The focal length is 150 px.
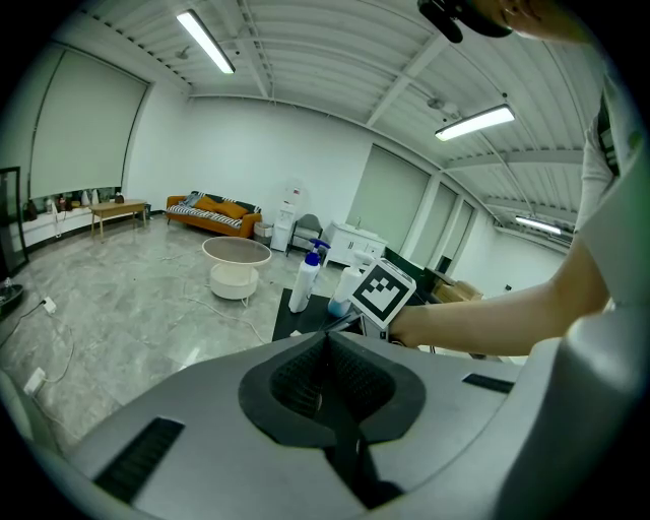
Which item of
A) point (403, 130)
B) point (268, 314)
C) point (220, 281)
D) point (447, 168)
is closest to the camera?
point (220, 281)

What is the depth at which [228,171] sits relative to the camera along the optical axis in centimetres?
253.9

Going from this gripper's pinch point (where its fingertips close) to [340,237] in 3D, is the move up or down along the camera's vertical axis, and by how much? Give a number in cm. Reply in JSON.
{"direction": "up", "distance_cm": 43.8}

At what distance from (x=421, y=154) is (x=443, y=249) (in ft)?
8.08

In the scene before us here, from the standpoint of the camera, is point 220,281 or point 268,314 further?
point 268,314

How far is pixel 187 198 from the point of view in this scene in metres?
2.35

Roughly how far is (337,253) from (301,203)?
1.23 metres

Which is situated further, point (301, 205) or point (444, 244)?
point (444, 244)

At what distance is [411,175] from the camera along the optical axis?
9.868 ft

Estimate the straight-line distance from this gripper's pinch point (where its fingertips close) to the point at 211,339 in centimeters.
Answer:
122.5

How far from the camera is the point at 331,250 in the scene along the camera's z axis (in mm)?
2778

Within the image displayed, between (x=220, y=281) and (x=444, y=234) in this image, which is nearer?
(x=220, y=281)

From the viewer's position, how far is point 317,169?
2.73 meters

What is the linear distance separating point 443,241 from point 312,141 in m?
4.00

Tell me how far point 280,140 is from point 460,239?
5259 millimetres

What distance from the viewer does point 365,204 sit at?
10.339ft

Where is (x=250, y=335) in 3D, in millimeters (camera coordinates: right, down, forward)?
(-571, 594, 1044)

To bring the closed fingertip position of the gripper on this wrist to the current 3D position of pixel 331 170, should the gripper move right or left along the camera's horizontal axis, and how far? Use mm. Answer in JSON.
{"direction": "right", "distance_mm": 128}

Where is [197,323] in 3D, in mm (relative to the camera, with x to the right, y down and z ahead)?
(-968, 495, 922)

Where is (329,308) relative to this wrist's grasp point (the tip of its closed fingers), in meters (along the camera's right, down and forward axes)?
(0.004, 0.069, 0.258)

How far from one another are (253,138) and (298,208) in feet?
5.55

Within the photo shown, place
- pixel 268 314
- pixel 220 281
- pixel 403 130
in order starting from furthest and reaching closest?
1. pixel 403 130
2. pixel 268 314
3. pixel 220 281

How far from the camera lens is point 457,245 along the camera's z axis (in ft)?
12.13

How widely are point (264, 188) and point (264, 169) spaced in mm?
381

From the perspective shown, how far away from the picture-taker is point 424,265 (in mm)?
3844

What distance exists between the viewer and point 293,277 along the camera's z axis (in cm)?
212.1

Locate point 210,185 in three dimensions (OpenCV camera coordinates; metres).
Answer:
(-2.362, -1.526, 2.582)
